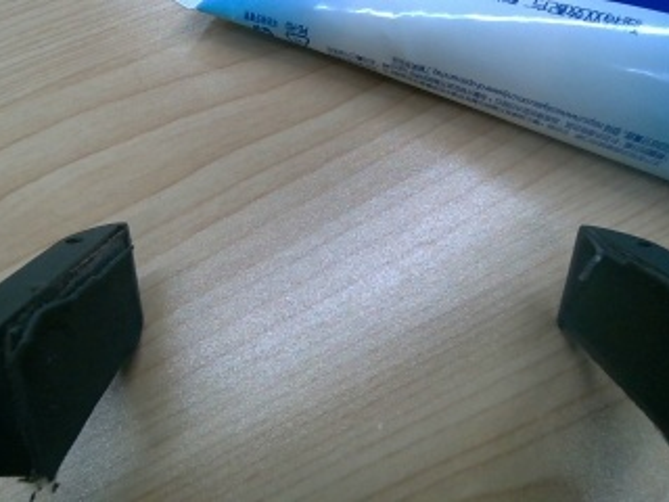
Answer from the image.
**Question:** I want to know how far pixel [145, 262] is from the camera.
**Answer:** The depth is 10.4 centimeters.

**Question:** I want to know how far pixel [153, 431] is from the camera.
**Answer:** The depth is 9.0 centimeters.

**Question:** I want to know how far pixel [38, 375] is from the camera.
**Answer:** The depth is 5.9 centimeters.

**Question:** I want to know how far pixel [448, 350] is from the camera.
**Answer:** The depth is 9.9 centimeters.

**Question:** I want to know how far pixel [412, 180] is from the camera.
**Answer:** The depth is 11.5 centimeters.

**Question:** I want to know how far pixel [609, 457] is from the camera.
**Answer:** The depth is 9.1 centimeters.

